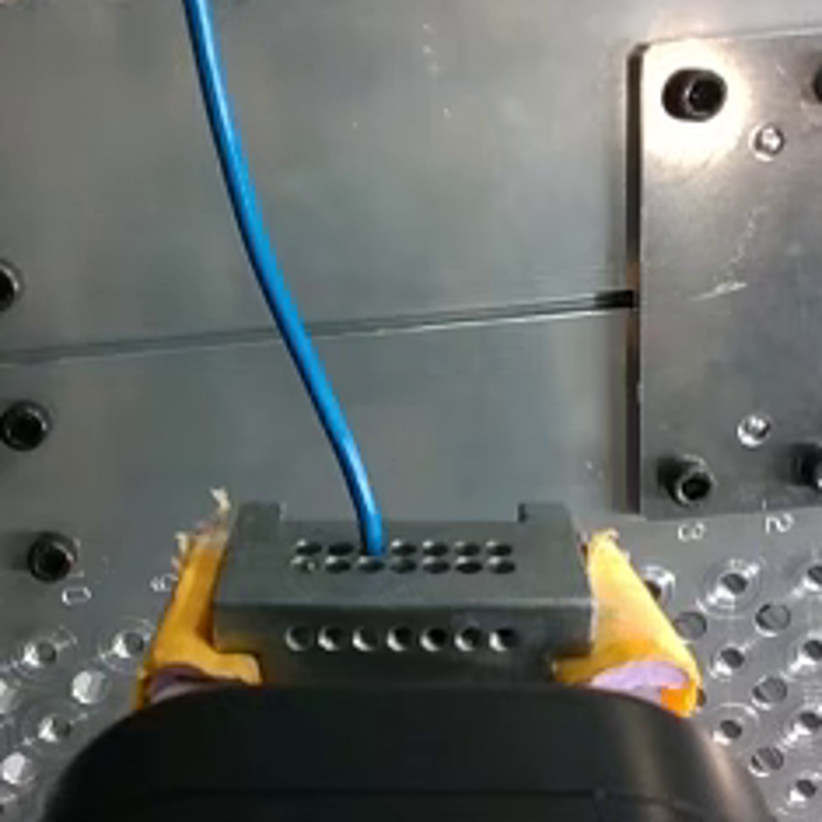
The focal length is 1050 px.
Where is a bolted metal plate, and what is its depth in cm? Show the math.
Pixel: (764, 166)
Edge pixels: (766, 36), (766, 505)
Size in pixels = 505 - 36 = 469 px
Real size: about 9.8 cm
Distance = focal length * real size / size in pixels = 1050 * 9.8 / 469 = 21.9 cm
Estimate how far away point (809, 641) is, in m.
0.254
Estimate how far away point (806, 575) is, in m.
0.247
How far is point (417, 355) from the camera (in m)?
0.223
